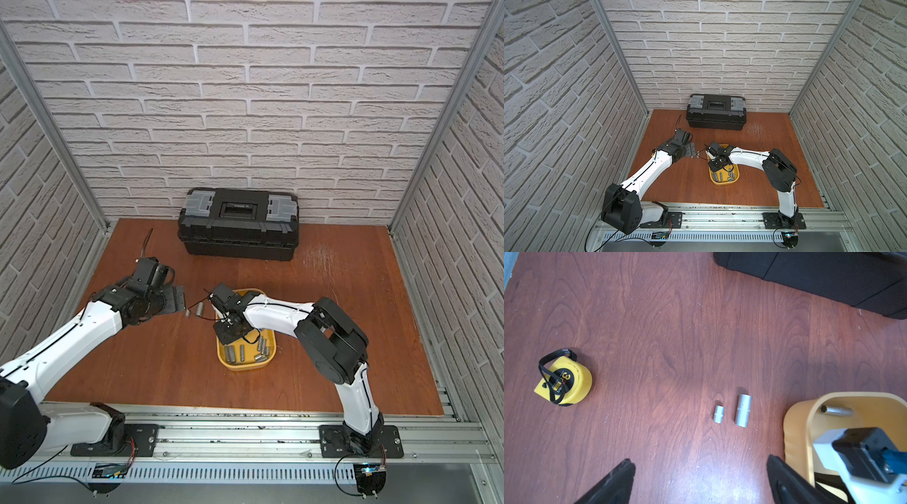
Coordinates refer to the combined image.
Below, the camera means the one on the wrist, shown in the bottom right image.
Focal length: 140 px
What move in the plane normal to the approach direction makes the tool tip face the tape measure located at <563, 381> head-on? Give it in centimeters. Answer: 18.7 cm left, then 0.3 cm up
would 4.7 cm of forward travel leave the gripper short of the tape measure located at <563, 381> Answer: yep
